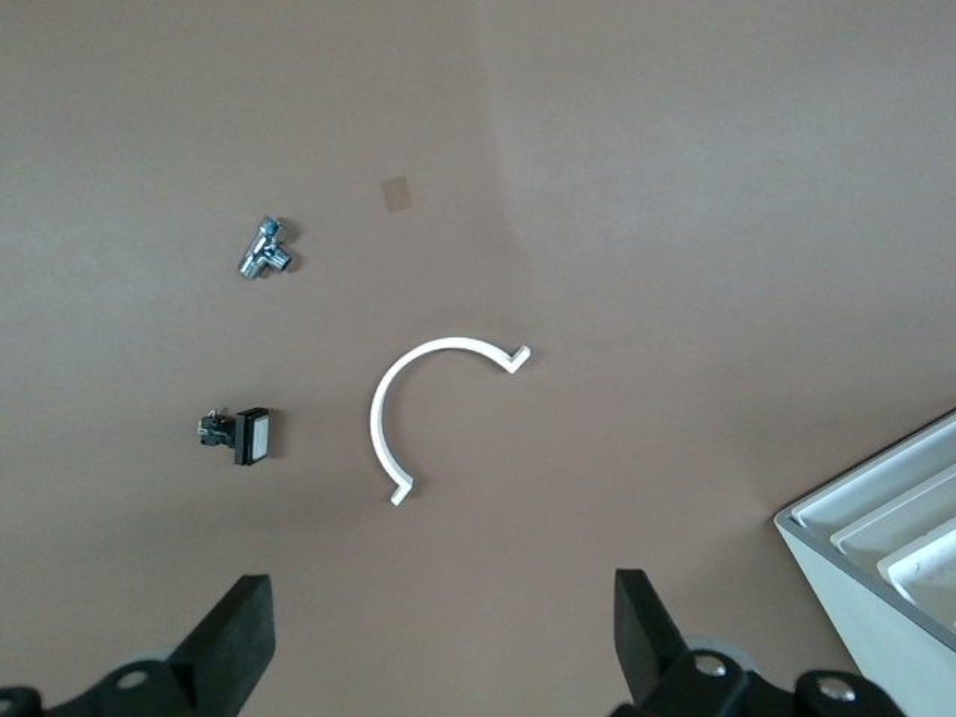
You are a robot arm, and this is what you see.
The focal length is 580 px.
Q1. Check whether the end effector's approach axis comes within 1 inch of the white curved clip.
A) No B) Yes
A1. A

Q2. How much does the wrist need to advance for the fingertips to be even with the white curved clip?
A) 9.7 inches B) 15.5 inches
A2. B

